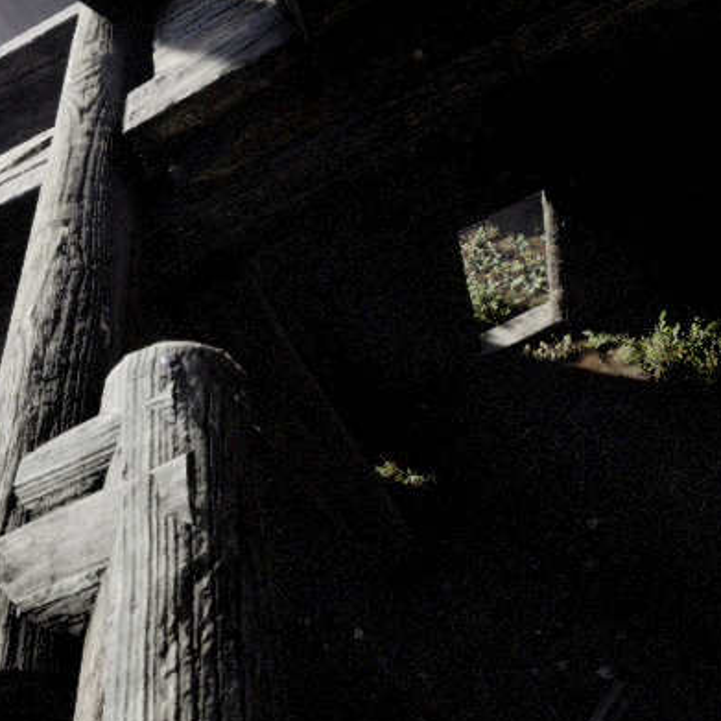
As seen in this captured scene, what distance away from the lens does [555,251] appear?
289 inches

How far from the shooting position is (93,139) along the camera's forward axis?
9.01 feet

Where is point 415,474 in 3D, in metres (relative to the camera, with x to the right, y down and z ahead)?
(0.72, 1.51, 7.56)

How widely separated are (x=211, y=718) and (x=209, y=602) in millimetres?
195

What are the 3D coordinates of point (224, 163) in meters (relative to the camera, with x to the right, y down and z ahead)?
(-0.62, -0.88, 2.75)

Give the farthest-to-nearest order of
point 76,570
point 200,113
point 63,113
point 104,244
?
point 63,113
point 200,113
point 104,244
point 76,570

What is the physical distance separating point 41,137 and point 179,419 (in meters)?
2.40

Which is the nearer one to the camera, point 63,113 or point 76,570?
point 76,570

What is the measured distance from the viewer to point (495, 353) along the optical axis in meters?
8.31

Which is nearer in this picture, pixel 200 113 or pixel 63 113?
pixel 200 113

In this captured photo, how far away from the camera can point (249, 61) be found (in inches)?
98.4

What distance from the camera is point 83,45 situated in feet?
11.5

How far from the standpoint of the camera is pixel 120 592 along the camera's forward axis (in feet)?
3.46

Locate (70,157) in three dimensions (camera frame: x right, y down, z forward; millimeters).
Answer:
(-1254, -864, 2583)

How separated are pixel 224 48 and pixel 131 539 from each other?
2.31m

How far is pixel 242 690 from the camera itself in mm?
947

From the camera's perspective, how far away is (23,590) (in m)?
1.17

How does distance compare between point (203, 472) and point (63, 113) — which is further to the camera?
point (63, 113)

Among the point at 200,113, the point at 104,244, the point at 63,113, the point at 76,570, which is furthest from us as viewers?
the point at 63,113

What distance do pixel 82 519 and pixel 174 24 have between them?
3.42m

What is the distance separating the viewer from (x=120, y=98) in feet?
10.5

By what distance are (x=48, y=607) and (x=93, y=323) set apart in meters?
0.99

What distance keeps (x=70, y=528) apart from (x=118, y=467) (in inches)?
6.3
